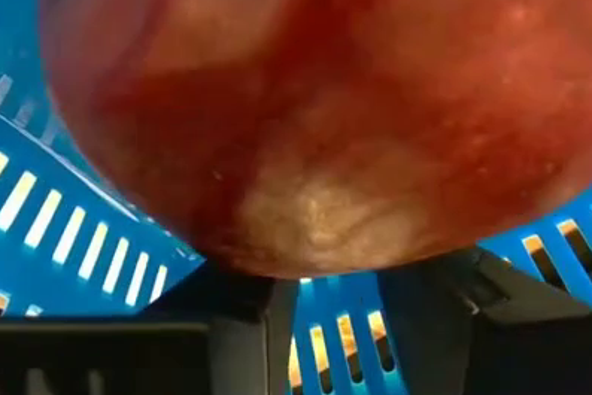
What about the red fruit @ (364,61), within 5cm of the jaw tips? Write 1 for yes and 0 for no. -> 0
